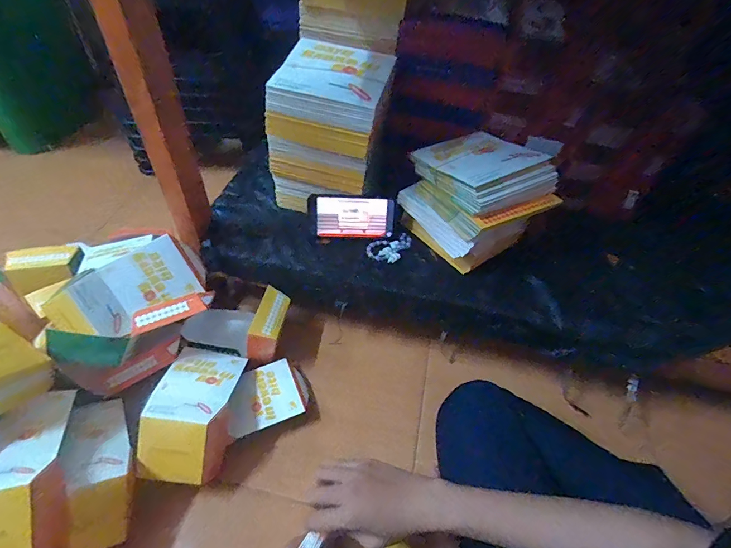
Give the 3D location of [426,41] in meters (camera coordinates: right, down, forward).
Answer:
(0.113, -0.432, 0.717)

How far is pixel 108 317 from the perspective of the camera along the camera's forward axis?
56.2 centimetres

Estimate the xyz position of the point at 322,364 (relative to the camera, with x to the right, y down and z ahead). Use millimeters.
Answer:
(-77, 165, 701)

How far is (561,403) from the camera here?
2.305ft

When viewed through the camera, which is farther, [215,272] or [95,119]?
[95,119]

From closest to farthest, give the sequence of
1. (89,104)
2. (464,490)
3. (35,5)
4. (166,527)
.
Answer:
(464,490) → (166,527) → (35,5) → (89,104)

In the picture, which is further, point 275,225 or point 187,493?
point 275,225

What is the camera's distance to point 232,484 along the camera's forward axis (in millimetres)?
569

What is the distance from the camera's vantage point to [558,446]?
567 mm

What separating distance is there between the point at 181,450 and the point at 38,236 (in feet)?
2.338

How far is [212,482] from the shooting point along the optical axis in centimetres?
57.1

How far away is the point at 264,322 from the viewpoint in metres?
0.651

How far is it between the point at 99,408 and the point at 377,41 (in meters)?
0.730

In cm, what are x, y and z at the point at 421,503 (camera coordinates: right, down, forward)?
(5.9, 24.1, 40.7)

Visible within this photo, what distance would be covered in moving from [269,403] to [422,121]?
625mm

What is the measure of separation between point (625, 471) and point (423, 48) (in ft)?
2.565

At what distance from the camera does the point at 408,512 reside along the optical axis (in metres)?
0.403

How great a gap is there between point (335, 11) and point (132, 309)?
589 mm

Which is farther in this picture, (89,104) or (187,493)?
(89,104)

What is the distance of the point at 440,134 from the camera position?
79.8cm

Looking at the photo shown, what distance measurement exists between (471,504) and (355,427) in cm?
27.2

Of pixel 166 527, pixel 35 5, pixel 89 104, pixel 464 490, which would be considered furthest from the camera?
pixel 89 104

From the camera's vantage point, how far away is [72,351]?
54.7 cm
